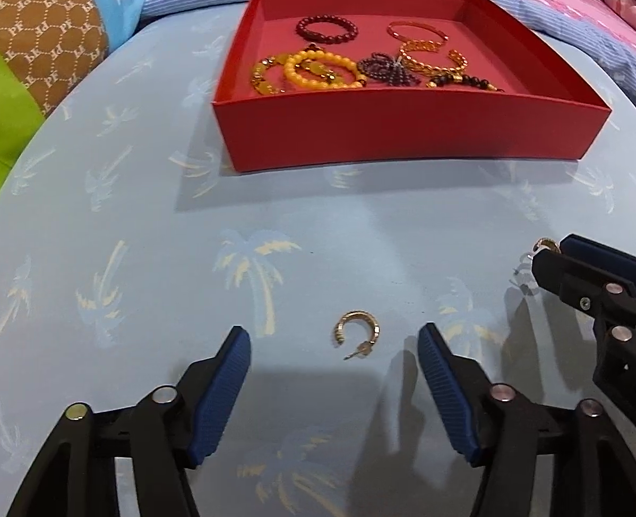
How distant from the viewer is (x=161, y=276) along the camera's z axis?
14.9 cm

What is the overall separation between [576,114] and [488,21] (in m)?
0.187

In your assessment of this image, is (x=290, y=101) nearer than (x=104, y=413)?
No

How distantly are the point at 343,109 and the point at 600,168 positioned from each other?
0.669 ft

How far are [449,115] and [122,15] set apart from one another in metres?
0.438

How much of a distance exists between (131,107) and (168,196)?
0.126 metres

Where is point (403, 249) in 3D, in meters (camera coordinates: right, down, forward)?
(0.040, -0.004, 0.149)

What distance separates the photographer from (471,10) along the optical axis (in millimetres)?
254

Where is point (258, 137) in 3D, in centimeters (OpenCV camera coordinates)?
(-3.0, -5.9, 15.1)

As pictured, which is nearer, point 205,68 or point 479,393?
point 479,393

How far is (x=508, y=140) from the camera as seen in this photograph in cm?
15.8

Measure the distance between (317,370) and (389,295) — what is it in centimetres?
4.4

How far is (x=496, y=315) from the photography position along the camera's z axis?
131mm

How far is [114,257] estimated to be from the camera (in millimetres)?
154

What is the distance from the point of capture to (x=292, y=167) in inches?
6.93

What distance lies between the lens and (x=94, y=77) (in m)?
0.256

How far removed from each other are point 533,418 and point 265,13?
38.2 centimetres

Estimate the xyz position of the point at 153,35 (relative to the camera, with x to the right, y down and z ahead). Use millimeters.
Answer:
(-214, -278, 305)

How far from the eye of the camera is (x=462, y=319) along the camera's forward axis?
13.2cm

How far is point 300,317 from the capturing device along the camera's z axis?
13.7 cm

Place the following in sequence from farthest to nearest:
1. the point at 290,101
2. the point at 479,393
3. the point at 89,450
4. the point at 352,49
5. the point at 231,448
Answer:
1. the point at 352,49
2. the point at 290,101
3. the point at 231,448
4. the point at 479,393
5. the point at 89,450

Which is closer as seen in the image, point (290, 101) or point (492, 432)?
point (492, 432)

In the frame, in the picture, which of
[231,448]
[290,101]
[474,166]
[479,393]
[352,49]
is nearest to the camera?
[479,393]
